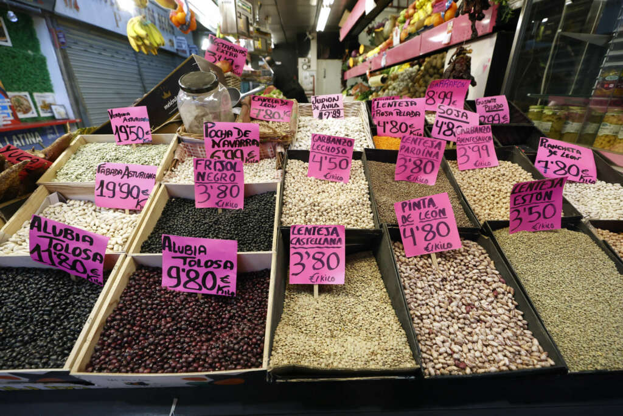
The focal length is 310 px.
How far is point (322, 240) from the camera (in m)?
0.606
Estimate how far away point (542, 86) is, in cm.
117.3
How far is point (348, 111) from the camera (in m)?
1.137
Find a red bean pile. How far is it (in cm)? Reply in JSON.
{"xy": [183, 328], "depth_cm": 53.5}
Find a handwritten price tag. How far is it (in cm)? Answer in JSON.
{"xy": [68, 248], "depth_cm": 58.8}
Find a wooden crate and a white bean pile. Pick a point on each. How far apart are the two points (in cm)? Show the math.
Wooden crate: at (163, 377), depth: about 45.8 cm
White bean pile: at (249, 173), depth: about 84.5 cm
Offset across the image: about 35.2 cm
Depth offset = 84.5 - 45.8 = 38.7 cm
Distance = sqrt(offset across the image^2 + depth offset^2) = sqrt(35.2^2 + 38.7^2) = 52.3 cm
